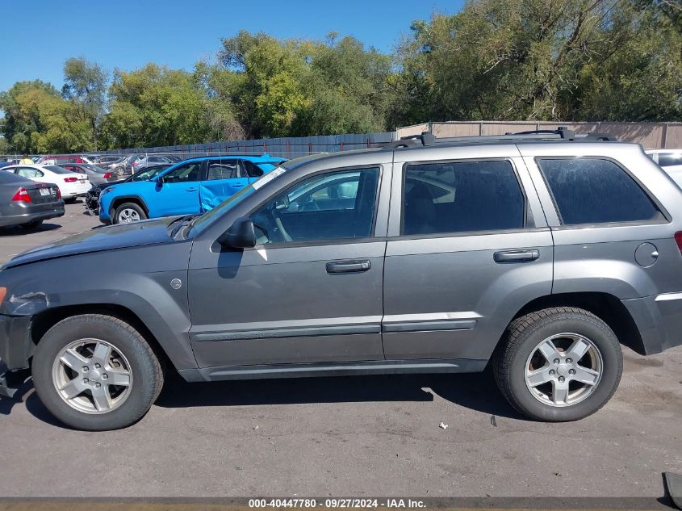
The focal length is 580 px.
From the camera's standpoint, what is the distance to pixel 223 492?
3260mm

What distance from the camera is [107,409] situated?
393 cm

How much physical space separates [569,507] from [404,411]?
1350 mm

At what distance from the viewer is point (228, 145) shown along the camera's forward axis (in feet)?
144

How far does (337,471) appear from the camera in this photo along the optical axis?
3.45 m

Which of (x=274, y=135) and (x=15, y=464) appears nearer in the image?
(x=15, y=464)

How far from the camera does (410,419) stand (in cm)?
406

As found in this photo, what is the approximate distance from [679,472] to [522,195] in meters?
1.89

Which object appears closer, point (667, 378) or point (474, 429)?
point (474, 429)

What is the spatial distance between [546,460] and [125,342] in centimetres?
275

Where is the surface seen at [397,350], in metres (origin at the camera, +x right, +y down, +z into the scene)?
(0.37, 0.63, 3.83)

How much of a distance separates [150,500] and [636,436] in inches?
120

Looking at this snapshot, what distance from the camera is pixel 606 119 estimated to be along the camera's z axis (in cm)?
2786

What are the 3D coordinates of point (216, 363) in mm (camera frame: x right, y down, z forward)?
(-825, 718, 3855)

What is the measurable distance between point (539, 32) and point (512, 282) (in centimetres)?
2681

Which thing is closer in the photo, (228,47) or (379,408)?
(379,408)

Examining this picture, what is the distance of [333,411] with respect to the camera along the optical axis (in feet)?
13.8

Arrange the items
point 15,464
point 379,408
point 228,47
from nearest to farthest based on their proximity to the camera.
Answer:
point 15,464
point 379,408
point 228,47

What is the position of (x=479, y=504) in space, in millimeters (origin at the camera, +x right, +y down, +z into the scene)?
(747, 1338, 3127)

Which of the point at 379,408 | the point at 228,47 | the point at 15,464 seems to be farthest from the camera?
the point at 228,47

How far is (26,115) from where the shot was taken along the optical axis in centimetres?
7612

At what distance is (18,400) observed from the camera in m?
4.45

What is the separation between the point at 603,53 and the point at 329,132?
22.2 meters
